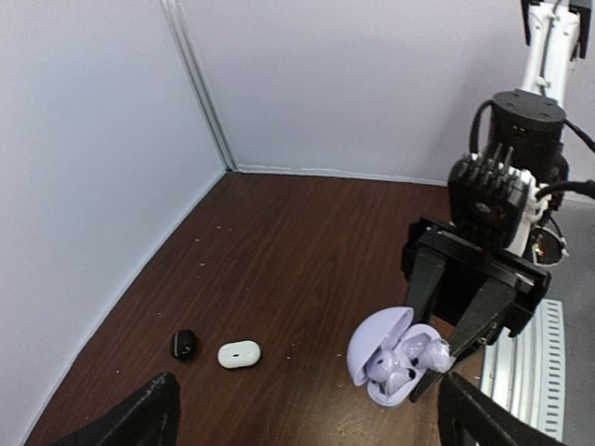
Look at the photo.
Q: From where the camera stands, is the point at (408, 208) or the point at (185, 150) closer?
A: the point at (408, 208)
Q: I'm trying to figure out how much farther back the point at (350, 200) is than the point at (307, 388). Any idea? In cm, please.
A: 27.6 cm
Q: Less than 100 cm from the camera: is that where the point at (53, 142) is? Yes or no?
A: yes
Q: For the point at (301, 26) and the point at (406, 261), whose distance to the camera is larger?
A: the point at (301, 26)
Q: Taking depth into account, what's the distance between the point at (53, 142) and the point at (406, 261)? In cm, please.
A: 64.3 cm
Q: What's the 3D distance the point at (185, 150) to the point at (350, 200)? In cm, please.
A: 46.2 cm
